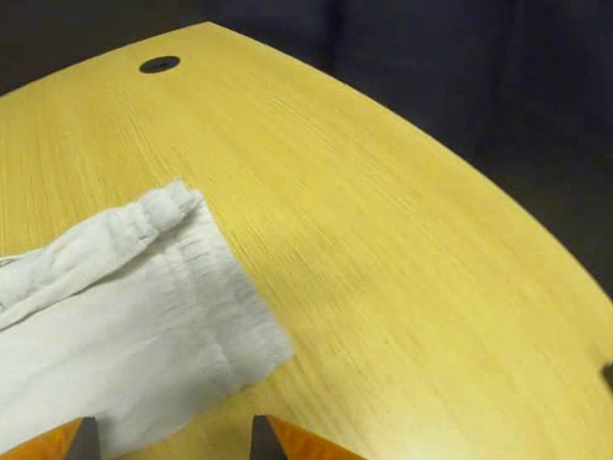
Of the pair the surface at (437, 112) and the gathered waist at (228, 283), the one farther out is the surface at (437, 112).
distance from the surface at (425, 421) to the white trousers at (15, 344) is roughly 223 mm
The white trousers at (15, 344) is at a depth of 169 mm.
The distance from the camera to the surface at (425, 421) is 166 mm.
In the real scene, the gathered waist at (228, 283) and the wooden table at (390, 294) are separated by 90 mm, point to point.
Of the surface at (337, 151) and the wooden table at (390, 294), the one with the larger depth is the surface at (337, 151).
The surface at (249, 152) is at a depth of 306 mm.
The surface at (24, 84) sits 432 mm from the camera.
